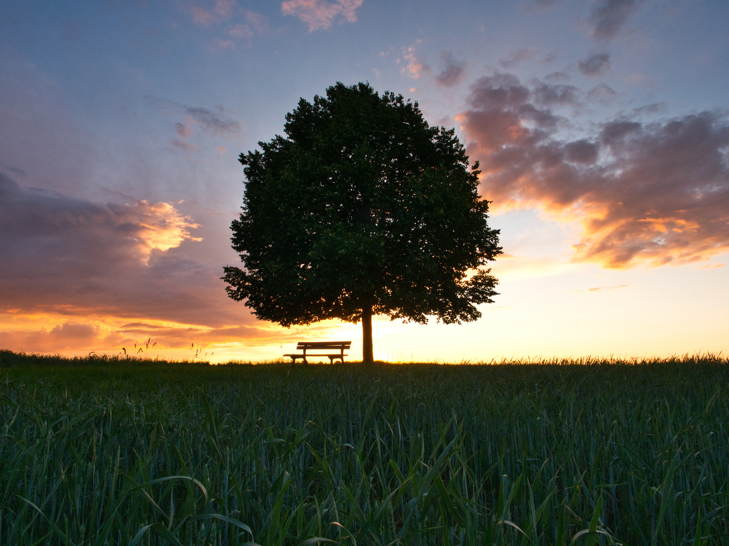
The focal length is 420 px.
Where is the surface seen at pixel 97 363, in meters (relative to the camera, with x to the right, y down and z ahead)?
(-9.15, 3.11, 14.36)

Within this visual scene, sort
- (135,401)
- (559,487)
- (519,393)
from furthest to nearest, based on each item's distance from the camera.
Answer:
(519,393)
(135,401)
(559,487)

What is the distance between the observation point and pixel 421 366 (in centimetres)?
1070

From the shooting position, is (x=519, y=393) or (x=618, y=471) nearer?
(x=618, y=471)

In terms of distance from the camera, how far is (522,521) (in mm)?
2309

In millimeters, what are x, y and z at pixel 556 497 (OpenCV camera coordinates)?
(1065, 1251, 2330)

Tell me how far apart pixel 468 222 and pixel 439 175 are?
2474 mm

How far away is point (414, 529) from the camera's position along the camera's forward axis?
77.5 inches

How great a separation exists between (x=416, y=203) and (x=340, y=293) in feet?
17.2

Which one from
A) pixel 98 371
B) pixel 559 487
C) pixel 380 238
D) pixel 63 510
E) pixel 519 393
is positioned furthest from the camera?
pixel 380 238

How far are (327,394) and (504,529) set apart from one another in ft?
11.3

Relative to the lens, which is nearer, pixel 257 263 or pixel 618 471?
pixel 618 471

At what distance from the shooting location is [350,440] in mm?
3646

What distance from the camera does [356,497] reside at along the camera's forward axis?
1691 millimetres

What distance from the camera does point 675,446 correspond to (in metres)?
3.01

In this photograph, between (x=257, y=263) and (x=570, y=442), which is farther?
(x=257, y=263)

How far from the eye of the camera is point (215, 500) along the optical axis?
2186mm

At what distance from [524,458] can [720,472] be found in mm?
1734

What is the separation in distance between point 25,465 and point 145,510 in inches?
31.0

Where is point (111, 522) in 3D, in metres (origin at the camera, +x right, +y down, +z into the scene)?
(-1.00, 0.99, 1.66)

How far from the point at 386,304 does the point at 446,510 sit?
15651mm

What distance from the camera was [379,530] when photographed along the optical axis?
1.81 meters

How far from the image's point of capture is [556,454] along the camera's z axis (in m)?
2.97
